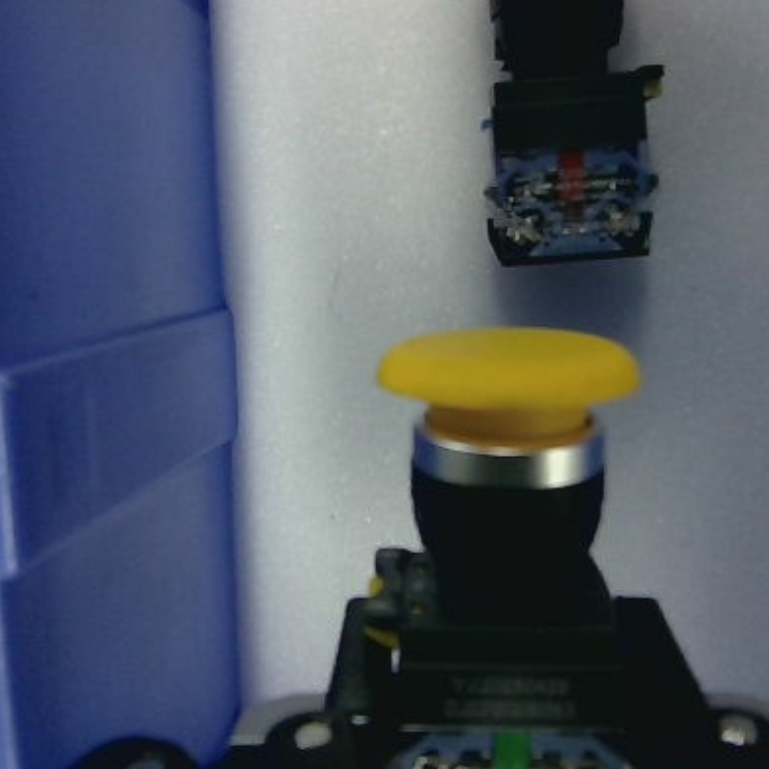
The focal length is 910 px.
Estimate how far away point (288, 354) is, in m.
0.235
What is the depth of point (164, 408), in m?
0.204
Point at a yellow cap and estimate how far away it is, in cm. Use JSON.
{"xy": [498, 386], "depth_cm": 14.3}
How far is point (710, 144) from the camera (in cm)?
22.1
